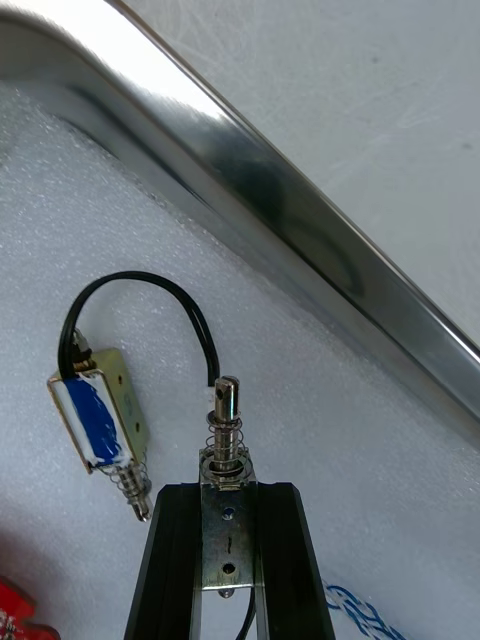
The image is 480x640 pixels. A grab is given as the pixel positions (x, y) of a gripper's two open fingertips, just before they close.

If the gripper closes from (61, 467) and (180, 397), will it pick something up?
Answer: Yes

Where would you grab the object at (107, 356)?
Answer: [[48, 441], [176, 405]]

